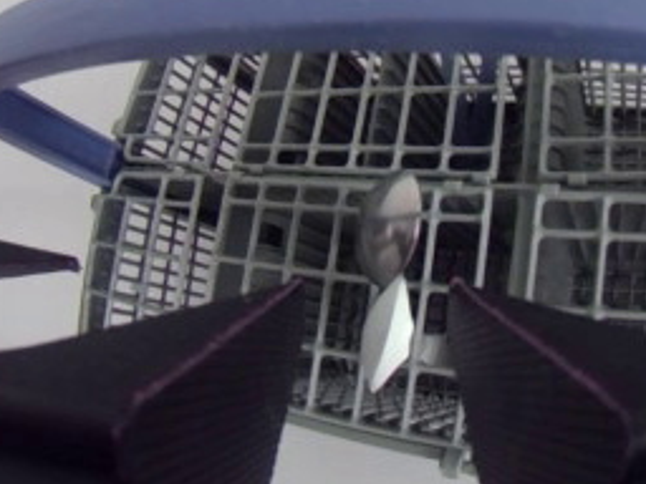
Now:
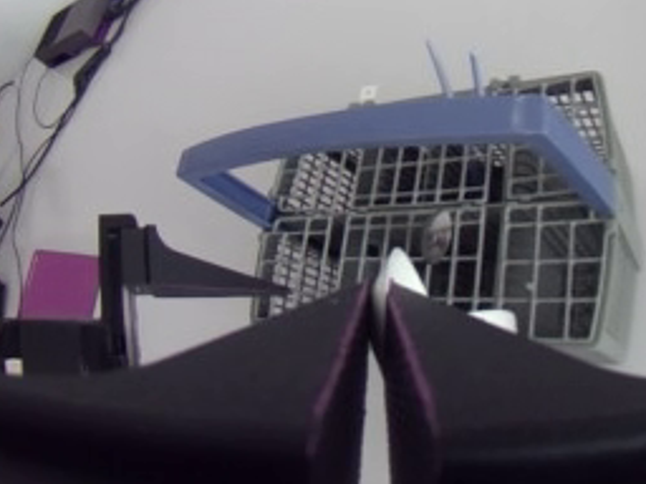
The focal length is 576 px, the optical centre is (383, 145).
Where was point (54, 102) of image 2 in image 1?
out of view
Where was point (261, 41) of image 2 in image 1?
out of view
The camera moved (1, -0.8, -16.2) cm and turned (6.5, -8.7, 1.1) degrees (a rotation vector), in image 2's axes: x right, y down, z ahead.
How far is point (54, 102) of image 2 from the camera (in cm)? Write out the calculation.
In image 1: out of view, so can't triangulate
Estimated depth ~ 103.2 cm
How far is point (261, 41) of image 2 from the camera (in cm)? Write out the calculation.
In image 1: out of view, so can't triangulate
Estimated depth ~ 69.7 cm
